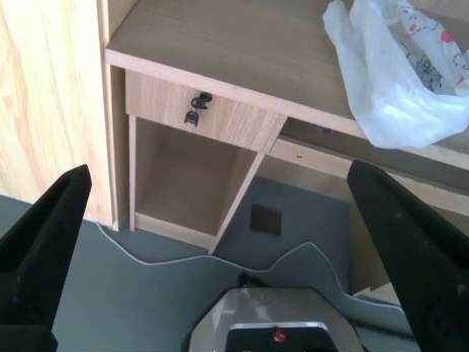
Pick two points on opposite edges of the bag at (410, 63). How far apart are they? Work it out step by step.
True span ≈ 19.8 cm
Edge pixels: (345, 84), (458, 48)
Span in the image = √((458 - 345)² + (84 - 48)²) = 119 px
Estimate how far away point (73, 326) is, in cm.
93.5
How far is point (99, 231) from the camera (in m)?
1.099
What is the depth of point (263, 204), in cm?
123.3
